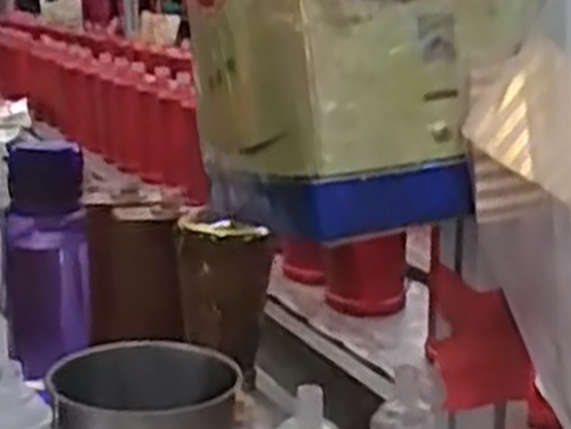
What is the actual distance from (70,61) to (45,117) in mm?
170

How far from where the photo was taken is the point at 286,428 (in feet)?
2.172

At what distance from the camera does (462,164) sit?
0.493 meters

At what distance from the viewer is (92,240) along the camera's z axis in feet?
3.319

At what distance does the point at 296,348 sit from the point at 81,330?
0.225 m

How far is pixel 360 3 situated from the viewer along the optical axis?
0.451 meters

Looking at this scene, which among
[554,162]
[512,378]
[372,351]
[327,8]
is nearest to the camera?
[327,8]

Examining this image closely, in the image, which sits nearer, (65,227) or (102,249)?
(65,227)

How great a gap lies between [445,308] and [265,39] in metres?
0.212

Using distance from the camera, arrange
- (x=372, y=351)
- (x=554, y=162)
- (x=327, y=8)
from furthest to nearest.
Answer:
1. (x=372, y=351)
2. (x=554, y=162)
3. (x=327, y=8)

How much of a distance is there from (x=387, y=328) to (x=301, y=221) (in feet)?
1.879

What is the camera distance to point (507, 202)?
50.9 cm

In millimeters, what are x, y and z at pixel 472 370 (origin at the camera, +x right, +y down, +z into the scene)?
(103, 86, 577)

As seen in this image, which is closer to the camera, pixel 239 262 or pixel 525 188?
pixel 525 188

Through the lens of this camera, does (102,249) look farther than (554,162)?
Yes

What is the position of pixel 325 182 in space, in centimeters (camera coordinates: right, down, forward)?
(1.8, -1.5, 47.4)

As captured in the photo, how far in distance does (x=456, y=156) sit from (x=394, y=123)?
0.122 ft

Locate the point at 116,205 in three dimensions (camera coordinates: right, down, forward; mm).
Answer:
(-169, -9, 1048)

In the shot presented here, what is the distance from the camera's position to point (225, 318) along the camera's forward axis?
0.928 meters

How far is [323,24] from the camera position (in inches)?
17.79

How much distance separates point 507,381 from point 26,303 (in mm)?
582

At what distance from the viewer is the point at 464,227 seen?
559mm

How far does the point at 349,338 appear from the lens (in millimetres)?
1042
